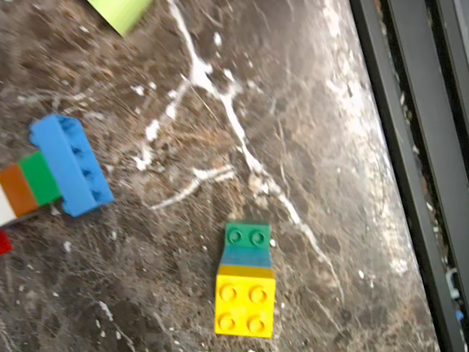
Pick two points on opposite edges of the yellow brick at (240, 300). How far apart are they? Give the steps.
True size ≈ 3.2 cm
Edge pixels: (216, 299), (274, 303)
Size in pixels = √((274 − 216)² + (303 − 299)²) = 58 px
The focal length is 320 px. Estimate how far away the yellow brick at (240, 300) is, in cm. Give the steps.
Depth = focal length × true size / size in pixels = 320 × 3.2 / 58 = 17.7 cm
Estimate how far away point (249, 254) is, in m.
0.208
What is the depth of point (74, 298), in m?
0.266
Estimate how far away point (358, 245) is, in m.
0.244
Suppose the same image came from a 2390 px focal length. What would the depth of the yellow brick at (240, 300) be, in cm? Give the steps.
Depth = focal length × true size / size in pixels = 2390 × 3.2 / 58 = 131.9 cm
